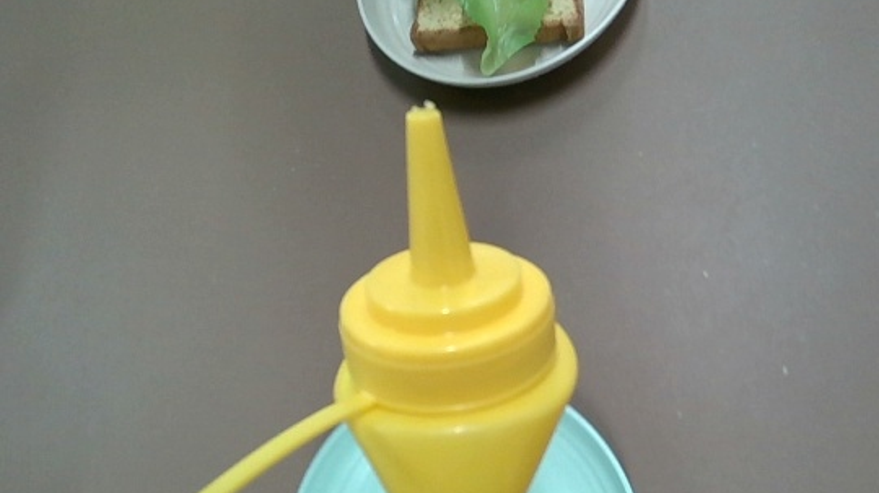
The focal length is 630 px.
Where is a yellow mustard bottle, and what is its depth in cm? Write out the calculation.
Position in the image: (461, 353)
Opposite edges: (359, 442), (575, 359)
Apparent span = √((575 − 359)² + (442 − 359)²) = 231 px
Actual span ≈ 4.1 cm
Depth = focal length × actual span ÷ apparent span = 630 × 4.1 ÷ 231 = 11.2 cm
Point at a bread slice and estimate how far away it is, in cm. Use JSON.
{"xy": [443, 28], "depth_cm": 41.1}
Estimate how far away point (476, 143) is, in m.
0.411
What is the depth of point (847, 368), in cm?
33.4
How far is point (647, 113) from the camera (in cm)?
39.1
